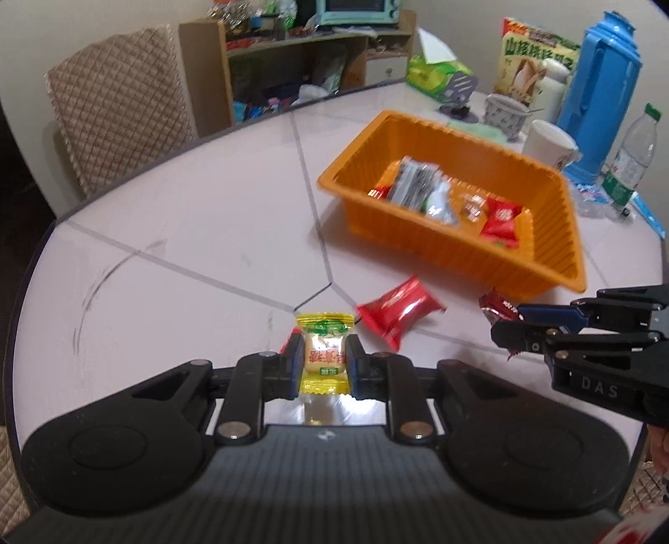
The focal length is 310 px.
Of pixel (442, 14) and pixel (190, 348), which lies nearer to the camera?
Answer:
pixel (190, 348)
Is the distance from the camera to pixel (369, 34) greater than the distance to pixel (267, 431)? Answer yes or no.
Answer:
yes
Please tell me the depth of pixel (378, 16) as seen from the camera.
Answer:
100 cm
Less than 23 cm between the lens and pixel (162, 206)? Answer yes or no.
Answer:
no
